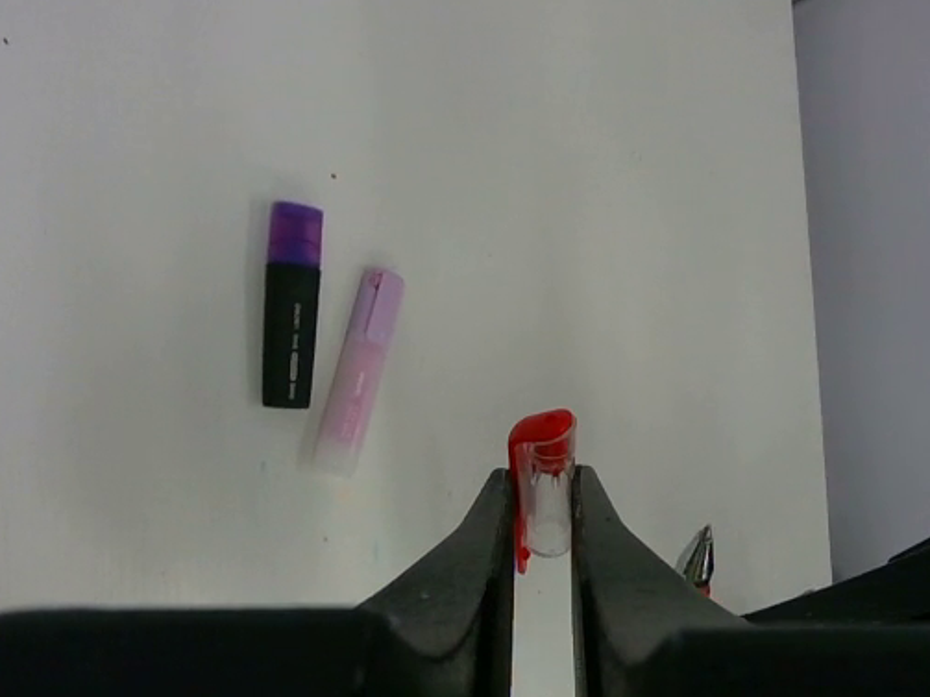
Estimate the distance from the camera to the pale pink marker. No need to be exact.
40 cm or so.

Does the dark purple cap stretch wider than 1.4 cm?
yes

From the camera, how far is the dark purple cap? No need to be exact.
Roughly 37 cm from the viewpoint.

